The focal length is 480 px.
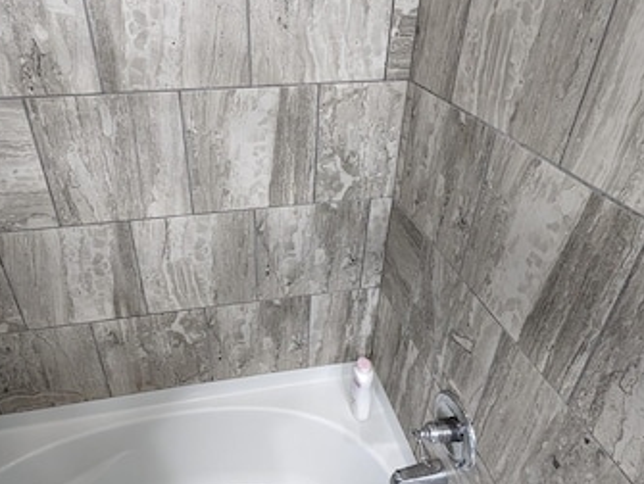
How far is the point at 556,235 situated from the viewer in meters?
0.67

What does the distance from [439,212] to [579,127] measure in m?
0.38

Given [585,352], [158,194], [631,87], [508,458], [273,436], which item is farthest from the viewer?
[273,436]

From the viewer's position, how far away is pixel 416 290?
1101 millimetres

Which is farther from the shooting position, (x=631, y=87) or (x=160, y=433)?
(x=160, y=433)

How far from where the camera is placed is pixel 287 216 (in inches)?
44.4

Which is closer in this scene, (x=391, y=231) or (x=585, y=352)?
(x=585, y=352)

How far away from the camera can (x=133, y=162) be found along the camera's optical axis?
96 centimetres

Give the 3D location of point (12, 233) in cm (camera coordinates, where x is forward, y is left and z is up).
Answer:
(96, 67, 2)

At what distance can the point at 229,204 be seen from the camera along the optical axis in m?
1.07

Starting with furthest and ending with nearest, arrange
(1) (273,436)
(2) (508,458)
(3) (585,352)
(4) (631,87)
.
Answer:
(1) (273,436) → (2) (508,458) → (3) (585,352) → (4) (631,87)

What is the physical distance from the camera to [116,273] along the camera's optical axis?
3.52 feet

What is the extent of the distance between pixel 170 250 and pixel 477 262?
0.67m

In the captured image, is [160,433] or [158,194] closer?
[158,194]

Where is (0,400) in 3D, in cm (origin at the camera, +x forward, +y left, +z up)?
(117, 84, -41)

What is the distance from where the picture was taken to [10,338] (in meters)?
1.08

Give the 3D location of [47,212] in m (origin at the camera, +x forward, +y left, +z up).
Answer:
(0.96, 0.59, 0.07)

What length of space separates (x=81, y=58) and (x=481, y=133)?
73 centimetres

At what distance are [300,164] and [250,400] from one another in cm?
72

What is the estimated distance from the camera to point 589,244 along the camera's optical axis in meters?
0.62

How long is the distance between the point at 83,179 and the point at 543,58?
86 centimetres

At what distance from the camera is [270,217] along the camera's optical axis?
3.67 feet

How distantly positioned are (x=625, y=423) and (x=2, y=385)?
129 centimetres
